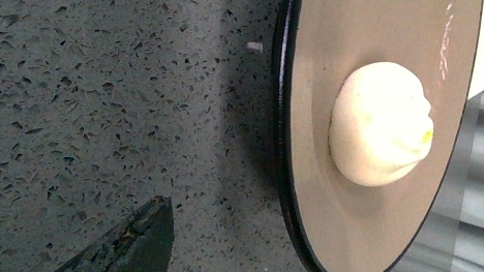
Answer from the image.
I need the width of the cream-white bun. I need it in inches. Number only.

1.8

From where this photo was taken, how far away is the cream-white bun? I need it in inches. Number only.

6.8

